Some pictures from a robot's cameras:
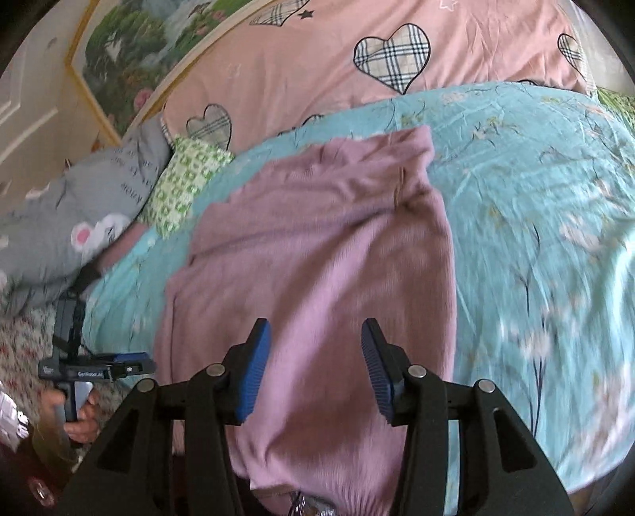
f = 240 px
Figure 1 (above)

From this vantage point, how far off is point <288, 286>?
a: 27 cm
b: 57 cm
a
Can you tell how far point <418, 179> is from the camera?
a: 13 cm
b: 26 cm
b
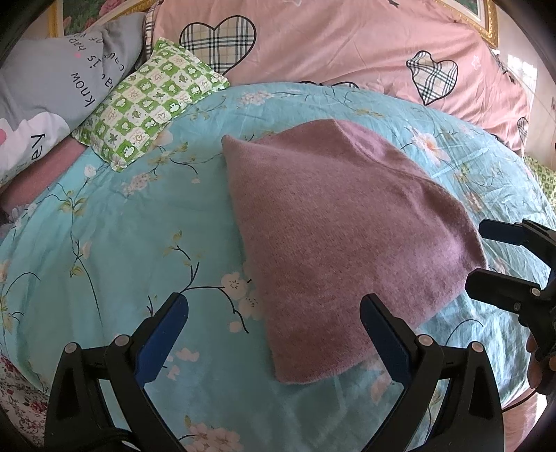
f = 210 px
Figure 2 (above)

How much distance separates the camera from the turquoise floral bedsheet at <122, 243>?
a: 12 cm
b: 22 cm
b
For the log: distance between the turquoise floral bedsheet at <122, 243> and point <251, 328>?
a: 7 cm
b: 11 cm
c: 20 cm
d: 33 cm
c
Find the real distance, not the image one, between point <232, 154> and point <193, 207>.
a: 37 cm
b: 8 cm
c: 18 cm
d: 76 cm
b
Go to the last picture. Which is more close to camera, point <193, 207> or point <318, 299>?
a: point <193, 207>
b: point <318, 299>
b
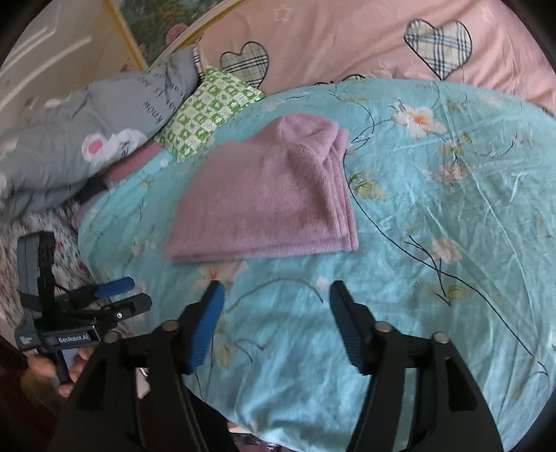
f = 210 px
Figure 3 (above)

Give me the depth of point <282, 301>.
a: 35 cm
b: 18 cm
b
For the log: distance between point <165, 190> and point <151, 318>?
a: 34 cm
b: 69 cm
a
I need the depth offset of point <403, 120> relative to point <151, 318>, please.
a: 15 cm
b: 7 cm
b
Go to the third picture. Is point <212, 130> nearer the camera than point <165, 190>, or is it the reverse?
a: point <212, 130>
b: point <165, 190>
b
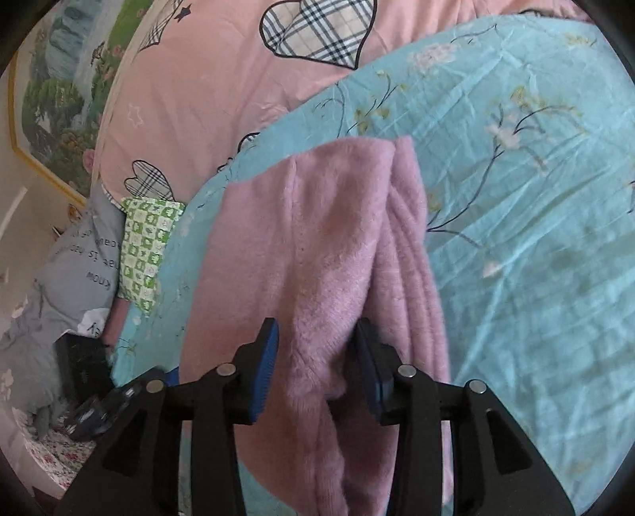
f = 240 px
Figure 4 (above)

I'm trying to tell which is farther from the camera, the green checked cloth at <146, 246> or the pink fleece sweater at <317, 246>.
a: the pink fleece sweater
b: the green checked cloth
b
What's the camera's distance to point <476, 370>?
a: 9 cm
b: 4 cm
a
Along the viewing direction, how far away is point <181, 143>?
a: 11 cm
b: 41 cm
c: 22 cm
b
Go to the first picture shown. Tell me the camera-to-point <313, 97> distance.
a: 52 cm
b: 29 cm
a
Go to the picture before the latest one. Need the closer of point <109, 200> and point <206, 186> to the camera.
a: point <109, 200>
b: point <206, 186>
b
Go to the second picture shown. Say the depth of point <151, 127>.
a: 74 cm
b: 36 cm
b
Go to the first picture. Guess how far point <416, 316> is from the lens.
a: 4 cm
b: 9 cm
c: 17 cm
c
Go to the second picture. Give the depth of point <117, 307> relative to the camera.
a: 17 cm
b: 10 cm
a
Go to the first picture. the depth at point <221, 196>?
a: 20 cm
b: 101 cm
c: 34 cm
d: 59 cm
d
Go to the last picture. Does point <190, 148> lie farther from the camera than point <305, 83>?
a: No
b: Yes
b
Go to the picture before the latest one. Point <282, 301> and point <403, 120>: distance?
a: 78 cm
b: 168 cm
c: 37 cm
c
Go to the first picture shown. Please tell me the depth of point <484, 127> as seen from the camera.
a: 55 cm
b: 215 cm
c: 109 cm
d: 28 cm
d
